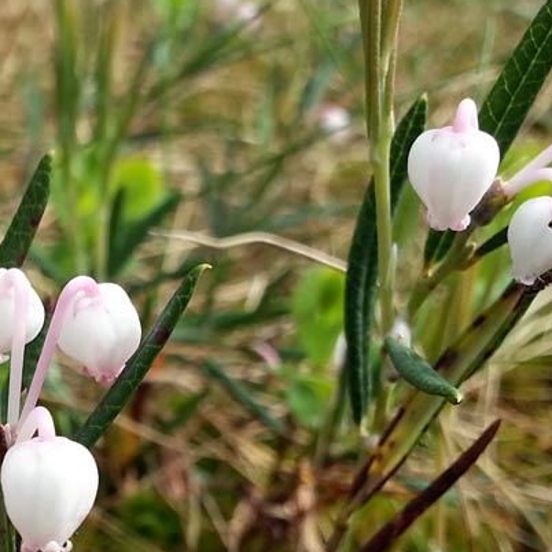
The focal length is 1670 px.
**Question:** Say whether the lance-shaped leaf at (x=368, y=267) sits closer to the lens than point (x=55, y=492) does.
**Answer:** no

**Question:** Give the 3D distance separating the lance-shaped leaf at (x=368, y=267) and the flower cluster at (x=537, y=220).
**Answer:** approx. 20 millimeters

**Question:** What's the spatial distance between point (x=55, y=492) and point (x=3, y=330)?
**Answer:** approx. 10 millimeters

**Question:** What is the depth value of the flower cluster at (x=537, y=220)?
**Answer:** approx. 94 millimeters

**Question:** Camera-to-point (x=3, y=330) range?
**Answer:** approx. 91 millimeters

